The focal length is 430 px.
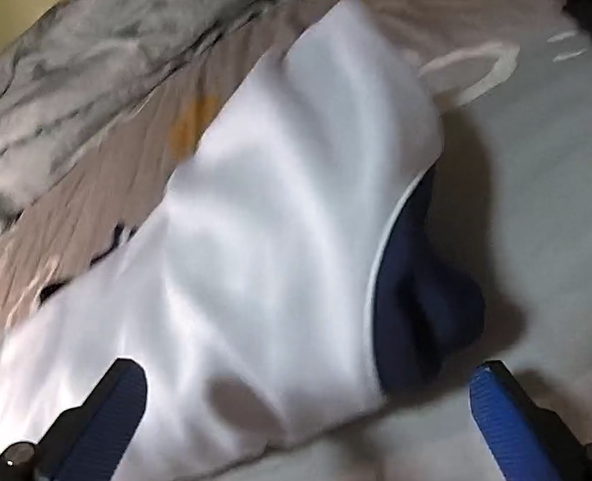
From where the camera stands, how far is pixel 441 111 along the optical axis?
0.768 feet

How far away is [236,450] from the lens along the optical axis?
0.144 metres

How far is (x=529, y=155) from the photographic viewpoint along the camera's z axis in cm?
17.9

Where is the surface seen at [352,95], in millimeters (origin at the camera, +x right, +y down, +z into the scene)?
(19, -49, 139)

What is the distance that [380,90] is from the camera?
13.6cm

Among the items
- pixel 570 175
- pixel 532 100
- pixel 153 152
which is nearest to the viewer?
pixel 570 175

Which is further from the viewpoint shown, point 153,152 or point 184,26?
point 184,26

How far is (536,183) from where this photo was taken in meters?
0.169

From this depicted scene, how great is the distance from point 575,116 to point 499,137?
0.140 ft

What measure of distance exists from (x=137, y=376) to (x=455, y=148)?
18.4 centimetres

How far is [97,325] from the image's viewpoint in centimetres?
21.4

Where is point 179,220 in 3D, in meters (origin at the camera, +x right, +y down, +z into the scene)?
(-0.047, -0.008, 0.170)

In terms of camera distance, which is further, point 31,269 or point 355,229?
point 31,269

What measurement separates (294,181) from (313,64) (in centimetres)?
5.5

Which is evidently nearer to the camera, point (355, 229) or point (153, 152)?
point (355, 229)

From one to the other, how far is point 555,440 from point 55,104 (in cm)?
74.9

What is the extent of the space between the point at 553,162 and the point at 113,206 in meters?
0.440

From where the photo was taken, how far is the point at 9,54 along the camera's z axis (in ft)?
2.275

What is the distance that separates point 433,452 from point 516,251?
0.279 feet

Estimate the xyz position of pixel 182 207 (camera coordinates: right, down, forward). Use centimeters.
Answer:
(-4.7, -1.4, 17.2)

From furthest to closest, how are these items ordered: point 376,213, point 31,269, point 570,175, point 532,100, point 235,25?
point 235,25
point 31,269
point 532,100
point 570,175
point 376,213

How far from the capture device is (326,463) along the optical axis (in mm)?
149

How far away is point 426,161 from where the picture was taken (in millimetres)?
128
